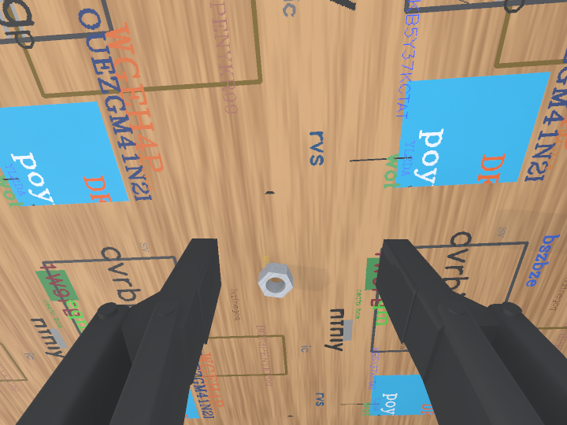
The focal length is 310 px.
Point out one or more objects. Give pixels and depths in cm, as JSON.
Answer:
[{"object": "nut", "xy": [276, 286], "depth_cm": 19.9}]

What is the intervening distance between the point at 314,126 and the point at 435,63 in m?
0.061

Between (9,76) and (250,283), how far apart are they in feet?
0.550

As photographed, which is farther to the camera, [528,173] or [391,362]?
[391,362]

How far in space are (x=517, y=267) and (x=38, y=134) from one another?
288mm

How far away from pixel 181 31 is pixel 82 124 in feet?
0.232

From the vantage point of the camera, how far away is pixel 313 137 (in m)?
0.158

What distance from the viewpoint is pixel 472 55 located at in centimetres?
14.0

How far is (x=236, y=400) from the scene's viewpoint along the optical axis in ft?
0.864

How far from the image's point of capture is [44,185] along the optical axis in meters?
0.174

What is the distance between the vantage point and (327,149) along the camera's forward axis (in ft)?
0.529

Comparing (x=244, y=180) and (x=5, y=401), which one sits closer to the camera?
(x=244, y=180)

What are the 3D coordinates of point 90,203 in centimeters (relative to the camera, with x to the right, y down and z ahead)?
(-11.2, -0.5, 17.9)

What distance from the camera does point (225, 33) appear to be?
138 mm

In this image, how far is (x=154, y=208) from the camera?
0.589 feet

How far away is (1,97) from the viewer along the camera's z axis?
0.500ft

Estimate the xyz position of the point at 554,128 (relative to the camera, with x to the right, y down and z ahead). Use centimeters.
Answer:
(13.6, -4.2, 15.4)
